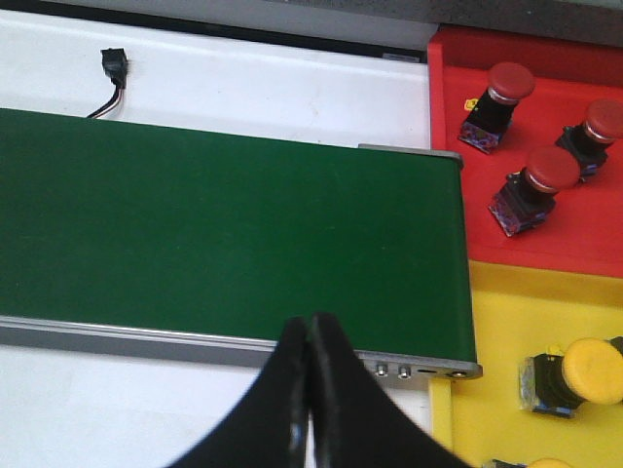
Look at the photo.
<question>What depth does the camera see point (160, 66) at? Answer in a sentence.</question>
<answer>Point (160, 66) lies at roughly 47.2 centimeters from the camera.</answer>
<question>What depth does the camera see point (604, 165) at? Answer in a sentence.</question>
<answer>Point (604, 165) lies at roughly 44.6 centimeters from the camera.</answer>
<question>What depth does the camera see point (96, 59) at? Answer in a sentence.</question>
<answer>Point (96, 59) lies at roughly 47.0 centimeters from the camera.</answer>
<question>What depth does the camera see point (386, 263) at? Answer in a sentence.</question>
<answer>Point (386, 263) lies at roughly 31.0 centimeters from the camera.</answer>
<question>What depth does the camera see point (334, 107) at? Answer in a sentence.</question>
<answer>Point (334, 107) lies at roughly 46.4 centimeters from the camera.</answer>
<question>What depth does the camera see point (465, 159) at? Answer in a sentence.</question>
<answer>Point (465, 159) lies at roughly 44.0 centimeters from the camera.</answer>
